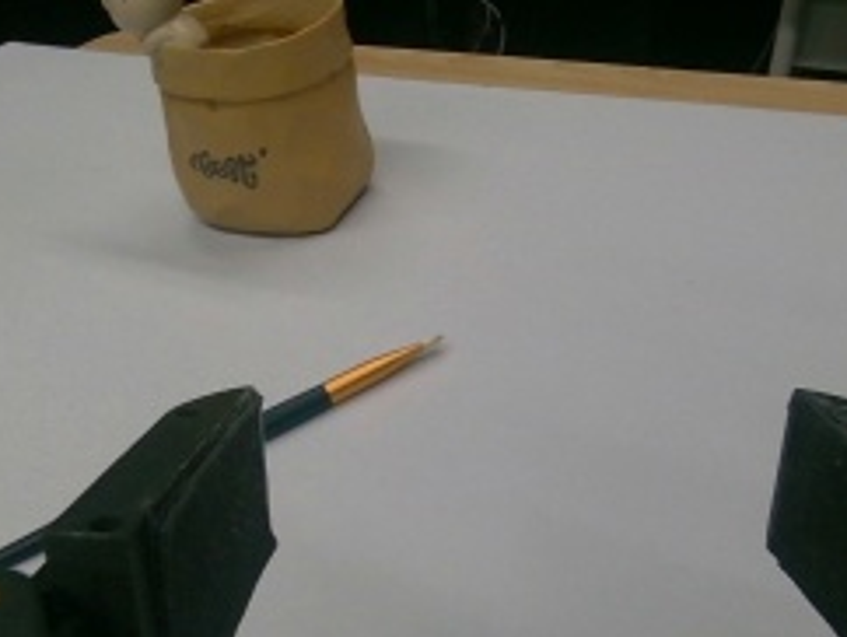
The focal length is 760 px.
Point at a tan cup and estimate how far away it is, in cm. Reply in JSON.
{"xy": [267, 134], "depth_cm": 28.5}
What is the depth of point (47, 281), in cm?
31.3
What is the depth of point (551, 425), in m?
0.223
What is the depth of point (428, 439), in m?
0.224
